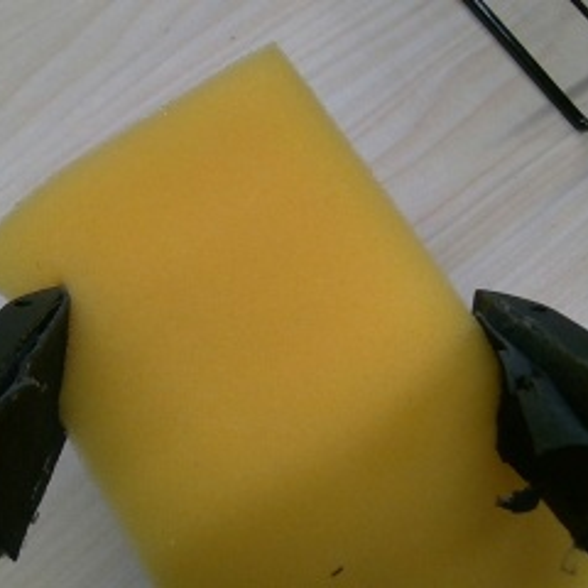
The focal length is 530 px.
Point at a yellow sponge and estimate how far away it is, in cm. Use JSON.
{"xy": [280, 395], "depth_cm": 9.3}
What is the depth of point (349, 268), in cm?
10.0
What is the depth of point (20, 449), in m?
0.073
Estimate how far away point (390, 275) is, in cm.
9.9
